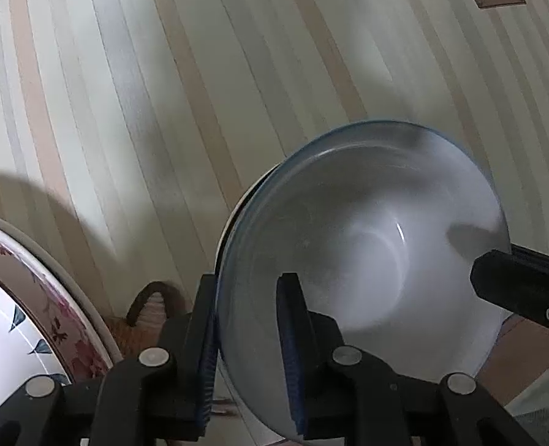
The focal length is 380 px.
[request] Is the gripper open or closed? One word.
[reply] Open
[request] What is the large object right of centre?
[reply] A white bowl
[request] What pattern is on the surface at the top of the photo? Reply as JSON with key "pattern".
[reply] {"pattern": "stripes"}
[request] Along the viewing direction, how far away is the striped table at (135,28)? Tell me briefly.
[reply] Estimated at 21 cm.
